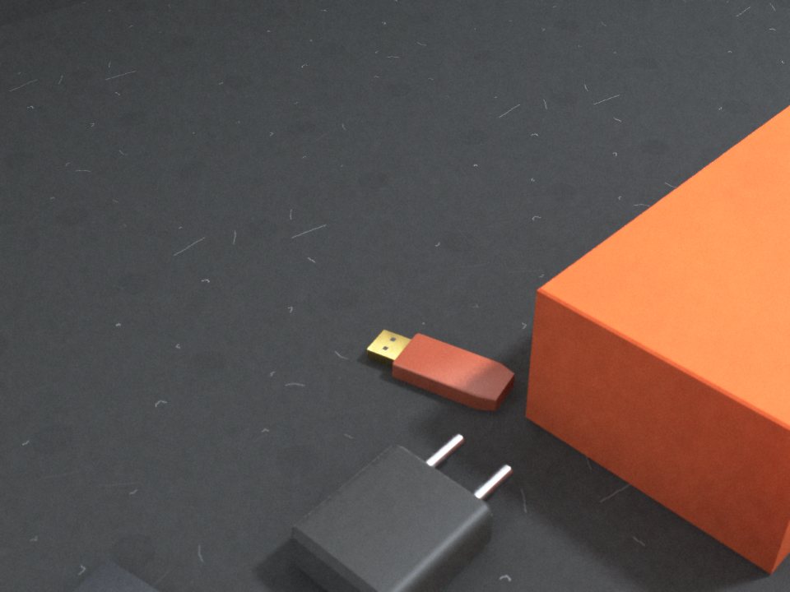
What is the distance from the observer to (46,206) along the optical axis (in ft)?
1.482

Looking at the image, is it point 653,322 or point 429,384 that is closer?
point 653,322

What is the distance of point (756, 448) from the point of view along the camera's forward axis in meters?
0.282

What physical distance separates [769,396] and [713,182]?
0.335 feet

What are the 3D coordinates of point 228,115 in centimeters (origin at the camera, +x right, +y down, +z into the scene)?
(-8.0, -8.7, 50.9)

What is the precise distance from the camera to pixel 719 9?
1.934 feet

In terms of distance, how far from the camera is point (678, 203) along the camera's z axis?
1.142 feet

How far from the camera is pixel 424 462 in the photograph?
0.315 m

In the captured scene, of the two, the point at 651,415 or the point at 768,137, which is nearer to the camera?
the point at 651,415

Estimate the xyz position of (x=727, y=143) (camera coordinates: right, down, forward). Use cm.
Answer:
(15.1, -6.9, 48.1)

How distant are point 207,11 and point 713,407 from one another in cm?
41.4

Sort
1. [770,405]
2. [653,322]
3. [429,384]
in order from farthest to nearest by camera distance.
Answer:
[429,384] > [653,322] > [770,405]

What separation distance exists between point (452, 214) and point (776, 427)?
7.74 inches

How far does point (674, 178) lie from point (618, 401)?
6.98 inches

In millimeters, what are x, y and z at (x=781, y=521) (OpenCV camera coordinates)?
(105, 62, 288)

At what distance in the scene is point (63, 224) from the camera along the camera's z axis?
44.1cm

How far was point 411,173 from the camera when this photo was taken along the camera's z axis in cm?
46.6

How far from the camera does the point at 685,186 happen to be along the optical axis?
35.6 centimetres

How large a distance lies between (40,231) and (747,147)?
28.0 centimetres

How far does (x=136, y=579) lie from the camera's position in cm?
29.9

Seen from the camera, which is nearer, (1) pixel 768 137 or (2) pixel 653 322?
(2) pixel 653 322

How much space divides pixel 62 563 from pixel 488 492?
127 mm

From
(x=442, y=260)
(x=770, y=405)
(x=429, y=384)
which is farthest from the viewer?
(x=442, y=260)
